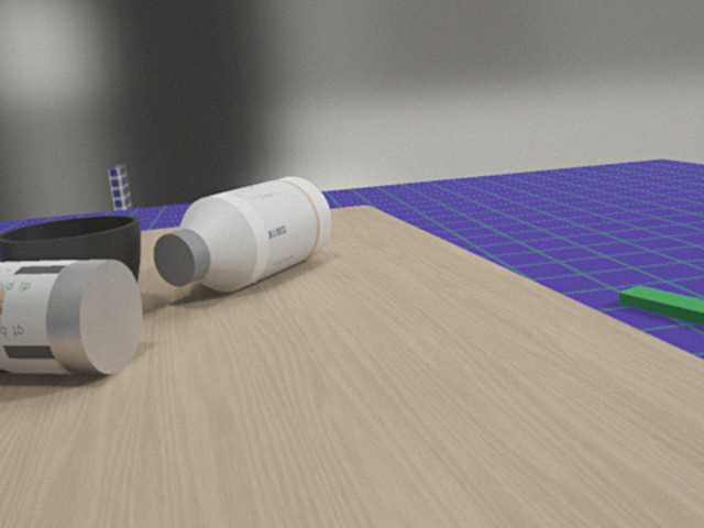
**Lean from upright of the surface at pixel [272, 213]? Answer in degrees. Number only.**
31

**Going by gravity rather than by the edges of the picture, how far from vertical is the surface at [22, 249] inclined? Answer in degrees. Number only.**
2

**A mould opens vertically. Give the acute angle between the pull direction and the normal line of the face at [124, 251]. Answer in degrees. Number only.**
83

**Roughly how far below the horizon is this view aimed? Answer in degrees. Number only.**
14

